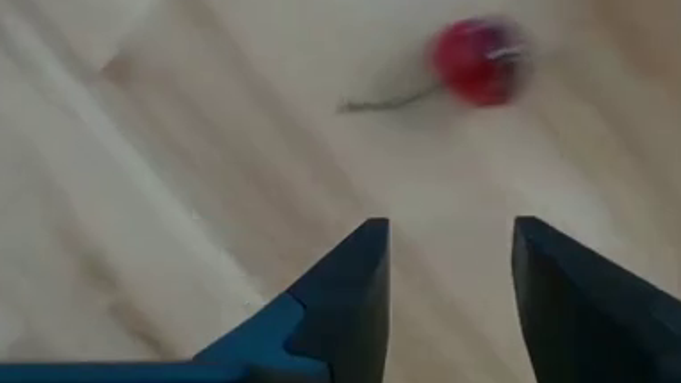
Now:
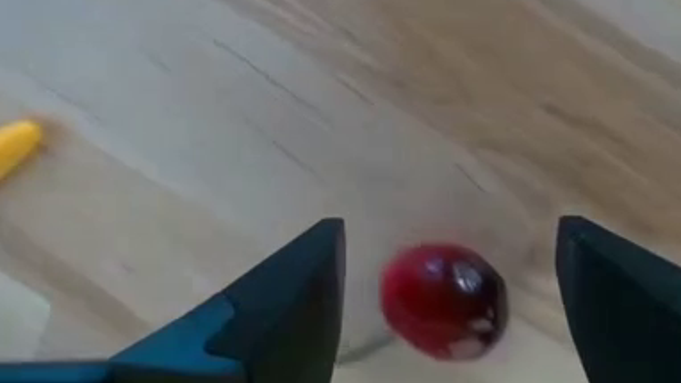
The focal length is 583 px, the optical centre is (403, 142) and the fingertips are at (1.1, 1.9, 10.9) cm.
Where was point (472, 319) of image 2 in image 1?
[493, 80]
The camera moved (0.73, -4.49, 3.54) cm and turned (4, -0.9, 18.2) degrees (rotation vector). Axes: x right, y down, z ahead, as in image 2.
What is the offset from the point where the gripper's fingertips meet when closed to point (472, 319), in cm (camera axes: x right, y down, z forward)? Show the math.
In image 1: (493, 80)
Lens distortion: small
With the camera's turn undone = (493, 80) rotated by (-4, 0.9, -18.2) degrees = (484, 94)
Shift in y = 94 − 319 = -225 px
Pixels from centre = 94 − 142 = -48 px
Depth = (focal length × move down − pixels from centre × move ahead) / shift = (583 × (-4.49) − (-48) × 3.54) / (-225) = (-2617.67 − (-169.92)) / (-225) = -2447.75 / (-225) = 10.9 cm
Right of the camera = (x − centre x) × depth / focal length = (472 − 403) × 10.9 / 583 = 1.3 cm
Down from the camera = (y − centre y) × depth / focal length = (319 − 142) × 10.9 / 583 = 3.3 cm
Offset = (right, down, depth) − fingertips = (1.3, 3.3, 10.9) − (1.1, 1.9, 10.9) = (0.2, 1.4, 0.0) cm
Between the fingers? maybe
